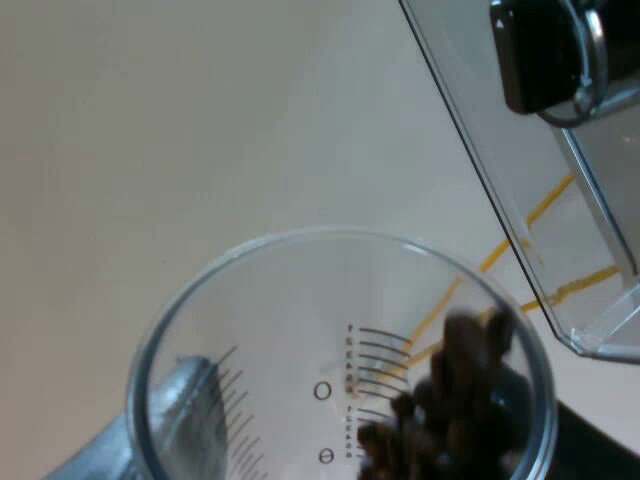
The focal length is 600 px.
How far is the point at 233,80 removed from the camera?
0.62 metres

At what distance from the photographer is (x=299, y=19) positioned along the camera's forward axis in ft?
2.04

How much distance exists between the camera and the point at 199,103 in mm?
613

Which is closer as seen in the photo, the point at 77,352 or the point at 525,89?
the point at 525,89

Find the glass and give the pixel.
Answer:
[300, 290]

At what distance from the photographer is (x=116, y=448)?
0.08 meters

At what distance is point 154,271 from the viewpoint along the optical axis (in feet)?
2.05

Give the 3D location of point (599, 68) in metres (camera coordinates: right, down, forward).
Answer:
(0.053, -0.037, 0.119)

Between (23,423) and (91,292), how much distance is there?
14.9 cm

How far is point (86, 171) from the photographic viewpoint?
600 millimetres

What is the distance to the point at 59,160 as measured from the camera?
1.947ft

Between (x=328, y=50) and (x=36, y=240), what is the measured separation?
34.9 cm

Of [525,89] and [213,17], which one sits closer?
[525,89]

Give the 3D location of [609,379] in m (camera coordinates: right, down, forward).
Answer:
(0.327, 0.145, 0.711)

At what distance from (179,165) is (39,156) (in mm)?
130

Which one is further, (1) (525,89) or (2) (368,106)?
(2) (368,106)

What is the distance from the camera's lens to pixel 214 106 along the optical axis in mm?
616

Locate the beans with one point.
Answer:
(450, 401)

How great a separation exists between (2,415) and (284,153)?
0.39 m
